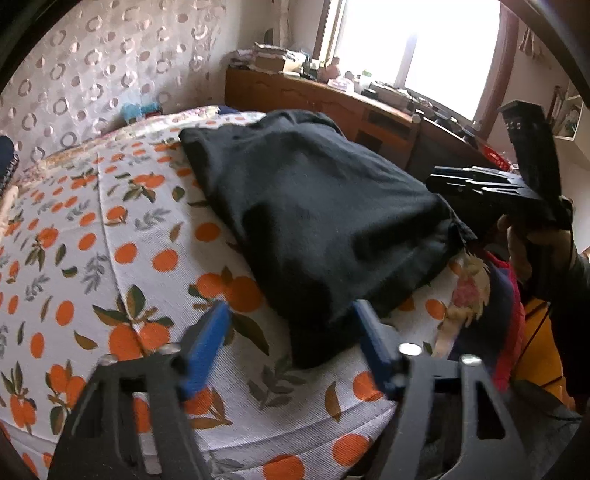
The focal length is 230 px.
please estimate depth for the black garment at pixel (317, 218)
Measure in inches.
6.4in.

Quick one: depth of the spot at pixel (308, 338)? Measure in inches.
4.8in.

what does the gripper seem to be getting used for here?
it looks like it's being used to handle or fold a piece of clothing on a bed.

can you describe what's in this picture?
a gripper with two blue-tipped fingers reaches over a bed with an orange-fruit print sheet and a dark folded cloth on it, with another hand-held device on the right and a cluttered wooden cabinet by a bright window behind.

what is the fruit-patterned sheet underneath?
the fruit-patterned sheet is under a dark piece of fabric that looks like clothing.

